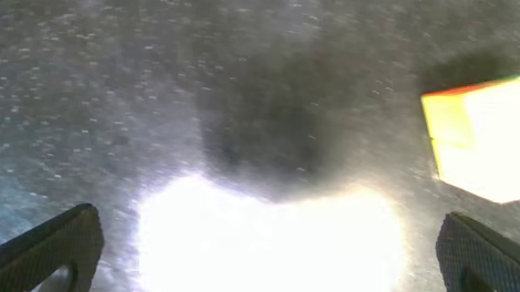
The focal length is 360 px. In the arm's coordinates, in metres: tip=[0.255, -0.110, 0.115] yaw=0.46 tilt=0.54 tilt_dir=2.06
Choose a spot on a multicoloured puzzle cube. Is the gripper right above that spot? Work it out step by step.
Multicoloured puzzle cube: at (516, 135)
Spot straight below the gripper: (276, 166)
Gap right in the picture ≈ 0.107 m
Gap up in the picture ≈ 0.022 m
Picture right, in the arm's axes = (cos(yaw), sin(yaw)) = (cos(0.46), sin(0.46)) = (0.896, 0.444)
Picture up, in the arm's axes = (-sin(yaw), cos(yaw)) = (-0.444, 0.896)
Move = gap right * picture right + gap up * picture up = 0.107 * (0.896, 0.444) + 0.022 * (-0.444, 0.896) = (0.086, 0.067) m
Target = tip + move = (0.255, -0.110) + (0.086, 0.067) = (0.341, -0.043) m
Distance to move = sqrt(0.086^2 + 0.067^2) = 0.109 m
Lined up (within 0.02 m)? 0.109 >= 0.02, so no
